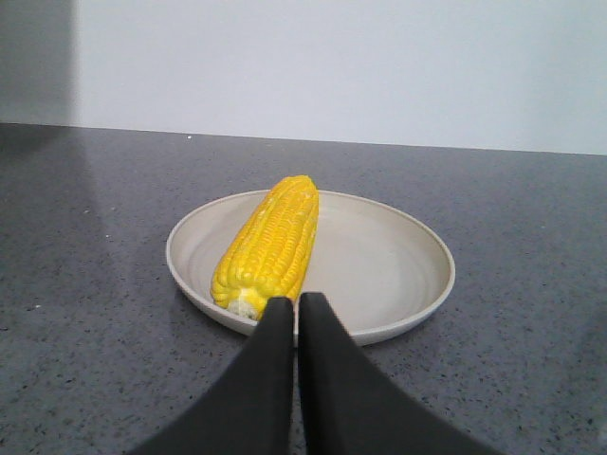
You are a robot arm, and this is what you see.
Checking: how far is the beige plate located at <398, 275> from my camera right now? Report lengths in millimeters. Looks like 314 millimeters.
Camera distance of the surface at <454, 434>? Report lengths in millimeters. Around 61 millimeters.
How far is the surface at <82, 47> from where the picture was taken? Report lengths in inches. Looks like 23.5 inches.
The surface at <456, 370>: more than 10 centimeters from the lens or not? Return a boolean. true
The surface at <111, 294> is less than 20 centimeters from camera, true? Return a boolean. false
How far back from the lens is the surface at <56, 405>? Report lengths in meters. About 0.209 meters.
